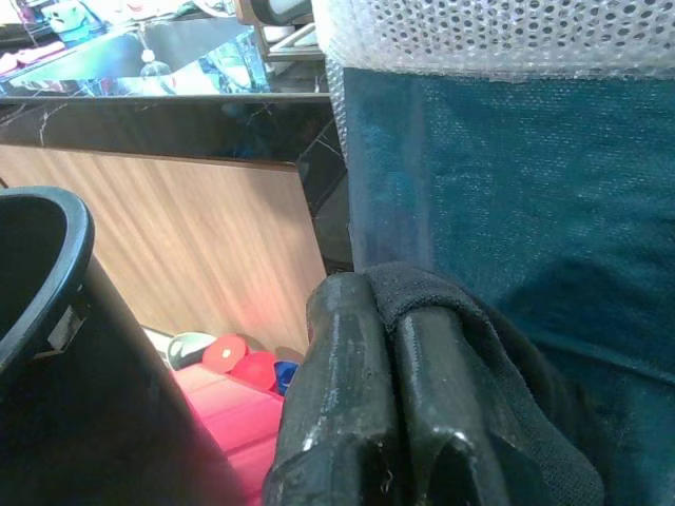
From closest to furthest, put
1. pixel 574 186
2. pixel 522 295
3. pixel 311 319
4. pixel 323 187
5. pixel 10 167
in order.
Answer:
pixel 311 319
pixel 574 186
pixel 522 295
pixel 323 187
pixel 10 167

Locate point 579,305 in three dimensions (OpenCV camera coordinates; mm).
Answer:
(179, 40, 321)

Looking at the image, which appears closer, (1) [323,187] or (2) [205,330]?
(1) [323,187]

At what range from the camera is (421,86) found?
0.300 metres

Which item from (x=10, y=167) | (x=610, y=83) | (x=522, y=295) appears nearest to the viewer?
(x=610, y=83)

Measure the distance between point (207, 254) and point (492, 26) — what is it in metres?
0.728

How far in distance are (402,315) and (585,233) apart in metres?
0.268

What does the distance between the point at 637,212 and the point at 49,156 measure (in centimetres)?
105.4

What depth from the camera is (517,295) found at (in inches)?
13.63

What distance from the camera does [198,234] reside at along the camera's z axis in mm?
838

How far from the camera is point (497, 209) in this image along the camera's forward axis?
320mm

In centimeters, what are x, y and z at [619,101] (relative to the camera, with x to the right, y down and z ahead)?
(15.5, -8.4, 23.7)

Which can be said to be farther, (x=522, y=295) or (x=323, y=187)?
(x=323, y=187)

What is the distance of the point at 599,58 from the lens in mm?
226

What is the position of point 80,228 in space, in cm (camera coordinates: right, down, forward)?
(-12.6, -1.2, 20.5)

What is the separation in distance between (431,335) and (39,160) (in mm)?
1121

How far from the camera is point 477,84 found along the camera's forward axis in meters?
0.274

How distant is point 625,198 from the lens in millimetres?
267

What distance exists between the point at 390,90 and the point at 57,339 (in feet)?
0.866

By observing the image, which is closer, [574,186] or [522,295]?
[574,186]

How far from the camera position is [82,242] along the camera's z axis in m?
0.197

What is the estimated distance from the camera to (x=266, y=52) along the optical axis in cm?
55.6

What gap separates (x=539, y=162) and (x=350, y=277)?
0.244 m
